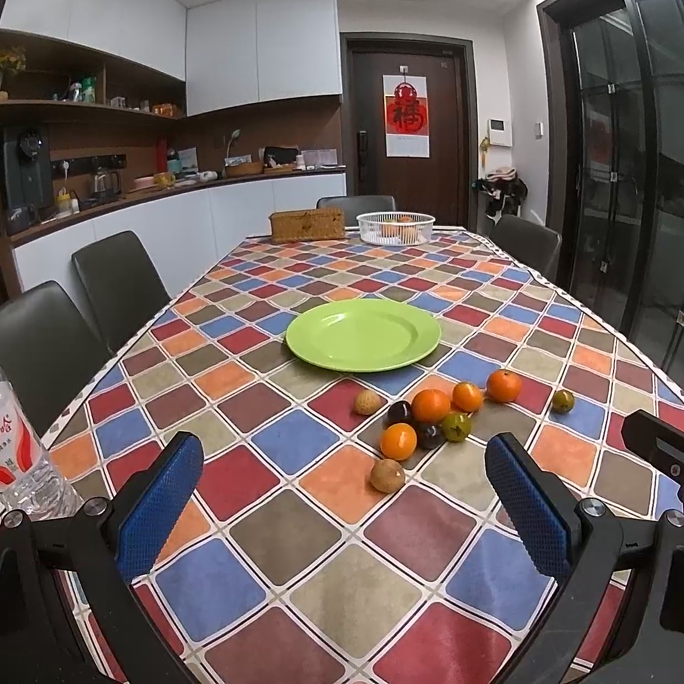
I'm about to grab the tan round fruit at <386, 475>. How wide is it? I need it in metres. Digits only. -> 0.03
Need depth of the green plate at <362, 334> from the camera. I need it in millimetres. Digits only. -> 508
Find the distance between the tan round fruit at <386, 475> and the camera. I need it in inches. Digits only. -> 10
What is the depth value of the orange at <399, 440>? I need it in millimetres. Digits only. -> 291
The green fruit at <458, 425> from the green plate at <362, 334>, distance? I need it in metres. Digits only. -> 0.24
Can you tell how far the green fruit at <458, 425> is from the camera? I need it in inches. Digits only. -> 12
